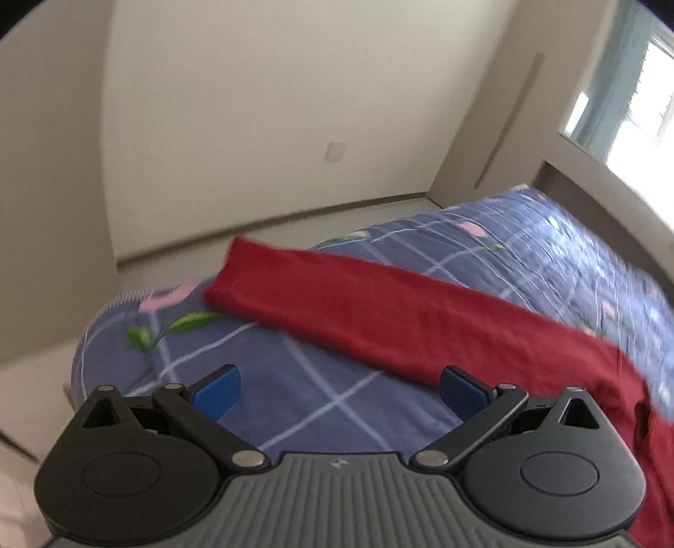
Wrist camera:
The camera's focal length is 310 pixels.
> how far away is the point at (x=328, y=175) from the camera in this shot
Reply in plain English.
The point at (x=328, y=175) lies at roughly 123.9 cm from the camera.
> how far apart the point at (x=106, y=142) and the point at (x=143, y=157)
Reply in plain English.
As the crow flies, the point at (x=106, y=142) to the point at (x=143, y=157) is 12.9 cm.
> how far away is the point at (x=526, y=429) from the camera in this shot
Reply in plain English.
The depth of the point at (x=526, y=429) is 8.2 cm.
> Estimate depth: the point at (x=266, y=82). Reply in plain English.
The depth at the point at (x=266, y=82) is 76.4 cm.
